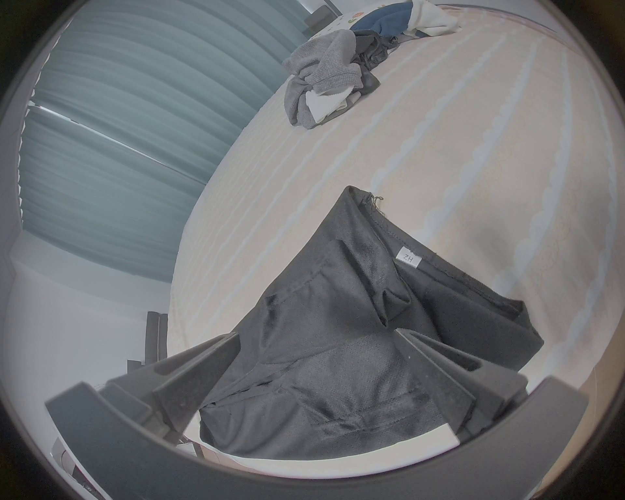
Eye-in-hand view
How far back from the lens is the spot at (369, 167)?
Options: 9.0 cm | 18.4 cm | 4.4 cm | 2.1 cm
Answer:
18.4 cm
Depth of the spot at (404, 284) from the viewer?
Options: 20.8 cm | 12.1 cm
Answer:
12.1 cm
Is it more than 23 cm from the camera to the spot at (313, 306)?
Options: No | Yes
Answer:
No
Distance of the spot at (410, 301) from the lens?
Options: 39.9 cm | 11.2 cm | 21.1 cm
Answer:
11.2 cm
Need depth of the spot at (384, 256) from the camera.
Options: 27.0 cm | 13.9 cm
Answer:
13.9 cm
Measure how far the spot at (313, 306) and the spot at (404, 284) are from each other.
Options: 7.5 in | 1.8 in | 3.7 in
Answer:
3.7 in
